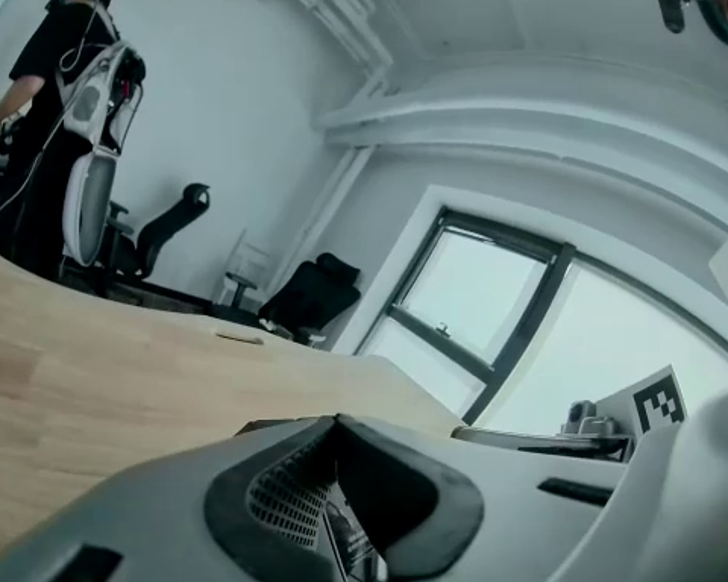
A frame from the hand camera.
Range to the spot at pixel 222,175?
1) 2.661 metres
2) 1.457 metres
2
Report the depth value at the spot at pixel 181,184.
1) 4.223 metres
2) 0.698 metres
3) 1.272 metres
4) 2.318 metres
3
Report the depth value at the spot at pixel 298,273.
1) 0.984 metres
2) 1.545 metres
2
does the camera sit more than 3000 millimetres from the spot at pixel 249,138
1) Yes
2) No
2
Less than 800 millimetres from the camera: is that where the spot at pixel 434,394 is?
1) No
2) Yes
1
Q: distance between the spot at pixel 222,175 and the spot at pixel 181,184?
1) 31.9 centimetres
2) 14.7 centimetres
1
